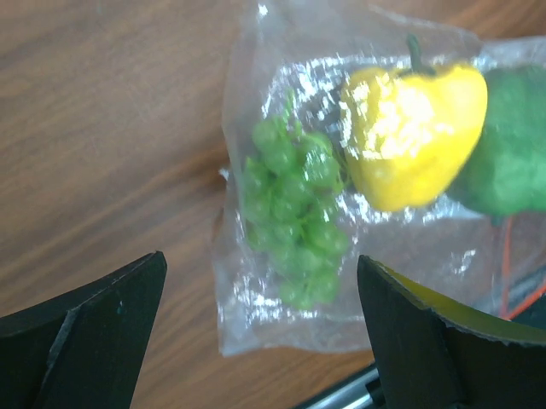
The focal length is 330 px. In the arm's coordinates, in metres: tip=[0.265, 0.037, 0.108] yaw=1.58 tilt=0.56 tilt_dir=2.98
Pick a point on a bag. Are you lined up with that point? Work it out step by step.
Bag: pixel (313, 204)
Where the gripper would land: (253, 217)
Error right in the image ~ 0.036 m
Error up in the image ~ 0.011 m
Image right, in the arm's axes = (cos(yaw), sin(yaw)) = (cos(1.58), sin(1.58)) = (-0.009, 1.000)
Image up, in the arm's axes = (-sin(yaw), cos(yaw)) = (-1.000, -0.009)
Move = error right * image right + error up * image up = 0.036 * (-0.009, 1.000) + 0.011 * (-1.000, -0.009) = (-0.011, 0.036) m
Goal = tip + move = (0.265, 0.037) + (-0.011, 0.036) = (0.254, 0.073) m
Distance to move = sqrt((-0.011)**2 + 0.036**2) = 0.038 m
Lined up (within 0.02 m)? 0.038 >= 0.02, so no
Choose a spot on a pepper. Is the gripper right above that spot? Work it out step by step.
Pepper: pixel (412, 121)
Where the gripper would land: (253, 217)
Error right in the image ~ 0.079 m
Error up in the image ~ 0.060 m
Image right, in the arm's axes = (cos(yaw), sin(yaw)) = (cos(1.58), sin(1.58)) = (-0.009, 1.000)
Image up, in the arm's axes = (-sin(yaw), cos(yaw)) = (-1.000, -0.009)
Move = error right * image right + error up * image up = 0.079 * (-0.009, 1.000) + 0.060 * (-1.000, -0.009) = (-0.061, 0.078) m
Goal = tip + move = (0.265, 0.037) + (-0.061, 0.078) = (0.204, 0.115) m
Distance to move = sqrt((-0.061)**2 + 0.078**2) = 0.099 m
Lined up (within 0.02 m)? 0.099 >= 0.02, so no
